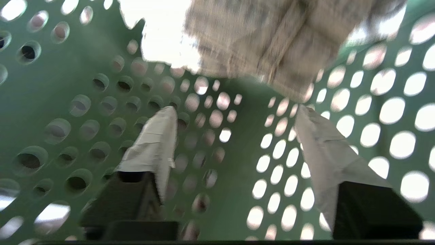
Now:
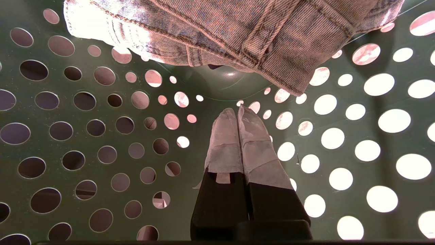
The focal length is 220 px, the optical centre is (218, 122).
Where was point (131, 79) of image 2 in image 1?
[183, 89]
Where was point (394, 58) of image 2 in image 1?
[394, 63]
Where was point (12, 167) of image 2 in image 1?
[113, 152]
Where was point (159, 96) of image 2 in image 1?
[205, 102]
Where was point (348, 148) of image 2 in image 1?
[355, 137]
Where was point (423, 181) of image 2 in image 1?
[408, 159]
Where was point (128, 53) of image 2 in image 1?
[181, 69]
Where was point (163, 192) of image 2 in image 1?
[210, 176]
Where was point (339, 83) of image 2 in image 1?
[350, 85]
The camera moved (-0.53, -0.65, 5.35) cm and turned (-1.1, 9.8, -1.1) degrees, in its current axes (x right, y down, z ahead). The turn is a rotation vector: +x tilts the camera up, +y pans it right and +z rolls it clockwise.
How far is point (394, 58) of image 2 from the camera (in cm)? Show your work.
Match in image 1: (394, 63)
Lens distortion: small
With the camera's turn undone = (394, 63) rotated by (1.1, -9.8, 1.1) degrees = (341, 68)
Parallax in x = 341 - 394 = -53 px
Pixels from centre = 341 - 218 = 123 px
Depth = (focal length × move right - pixels from centre × move ahead) / parallax = (220 × (-0.53) - 123 × 5.35) / (-53) = (-116.6 - 658.05) / (-53) = -774.65 / (-53) = 14.6 cm
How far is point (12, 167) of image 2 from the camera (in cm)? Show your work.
Match in image 1: (113, 152)
Lens distortion: small
With the camera's turn undone = (113, 152) rotated by (1.1, -9.8, 1.1) degrees = (62, 148)
Parallax in x = 62 - 12 = 50 px
Pixels from centre = 62 - 218 = -156 px
Depth = (focal length × move right - pixels from centre × move ahead) / parallax = (220 × (-0.53) - (-156) × 5.35) / 50 = (-116.6 - (-834.6)) / 50 = 718 / 50 = 14.4 cm
